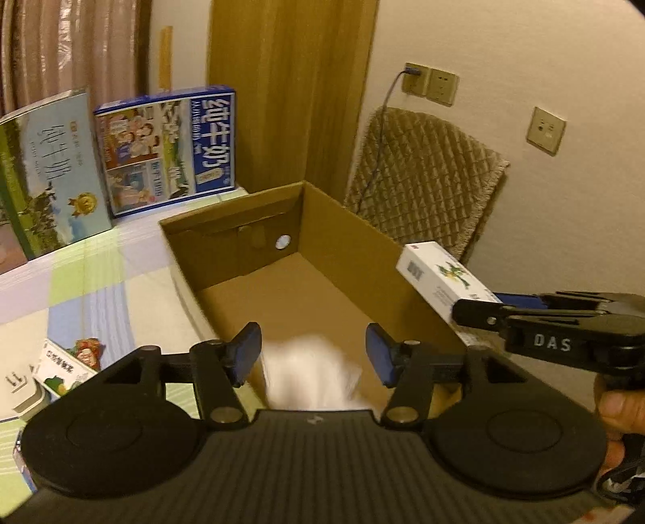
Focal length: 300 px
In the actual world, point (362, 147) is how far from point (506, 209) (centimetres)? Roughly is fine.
44 centimetres
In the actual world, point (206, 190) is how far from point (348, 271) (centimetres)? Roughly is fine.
37 centimetres
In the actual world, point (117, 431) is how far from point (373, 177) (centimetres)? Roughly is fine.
86 centimetres
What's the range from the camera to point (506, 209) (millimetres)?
624 millimetres
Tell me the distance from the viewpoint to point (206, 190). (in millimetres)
594 millimetres
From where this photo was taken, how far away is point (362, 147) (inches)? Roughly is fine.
33 inches
